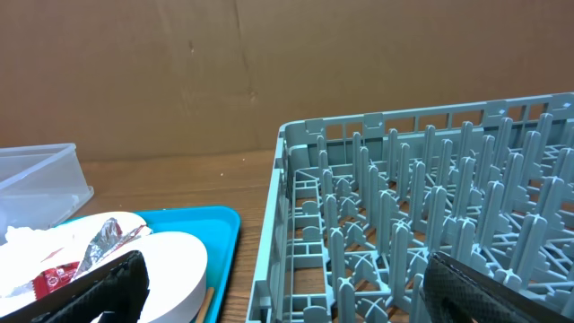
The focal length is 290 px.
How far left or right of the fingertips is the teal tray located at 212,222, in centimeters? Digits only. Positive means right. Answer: -10.7
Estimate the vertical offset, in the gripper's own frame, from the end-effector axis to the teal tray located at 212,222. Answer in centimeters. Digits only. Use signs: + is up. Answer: -18.9
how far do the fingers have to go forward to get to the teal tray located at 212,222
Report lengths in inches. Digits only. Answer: 10.9
